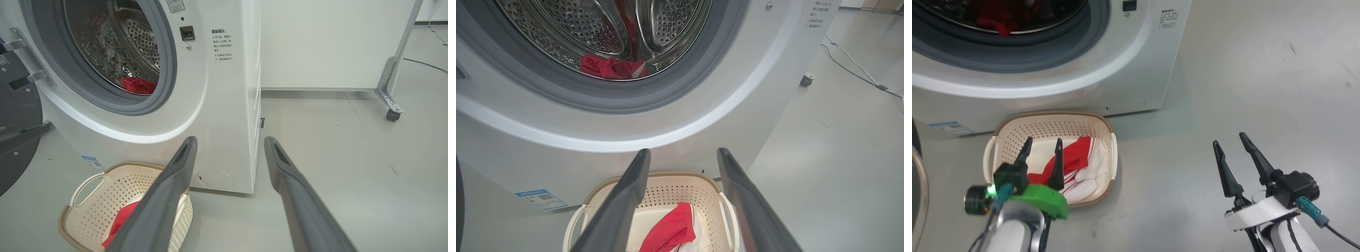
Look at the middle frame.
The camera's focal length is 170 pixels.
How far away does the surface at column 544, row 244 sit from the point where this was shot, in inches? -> 14.6 inches from the camera.
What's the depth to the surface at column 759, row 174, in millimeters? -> Somewhere near 499 millimeters.
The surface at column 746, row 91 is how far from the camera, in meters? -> Approximately 0.264 meters.
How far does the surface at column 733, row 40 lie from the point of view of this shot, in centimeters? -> The surface at column 733, row 40 sits about 21.6 centimeters away.
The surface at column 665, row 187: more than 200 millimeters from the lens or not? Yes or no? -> yes
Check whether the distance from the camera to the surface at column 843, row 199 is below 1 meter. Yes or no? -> yes
